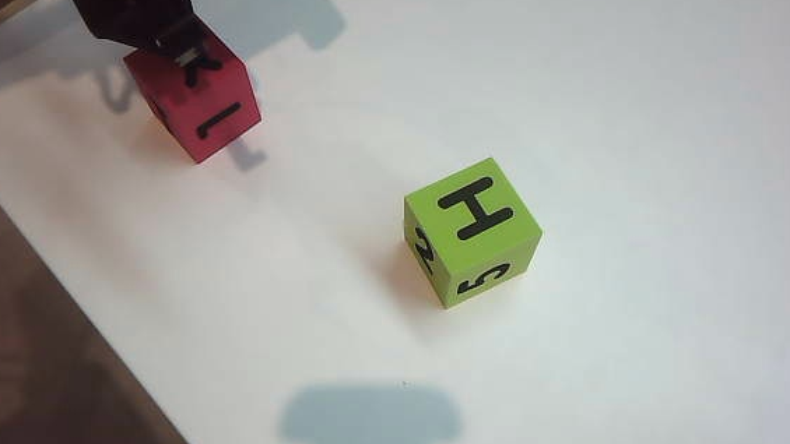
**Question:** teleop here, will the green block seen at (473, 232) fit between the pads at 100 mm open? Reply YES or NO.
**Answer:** YES

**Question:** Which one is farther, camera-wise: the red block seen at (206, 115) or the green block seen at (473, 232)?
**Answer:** The red block

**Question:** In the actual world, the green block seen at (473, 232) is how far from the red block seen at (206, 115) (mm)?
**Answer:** 169 mm

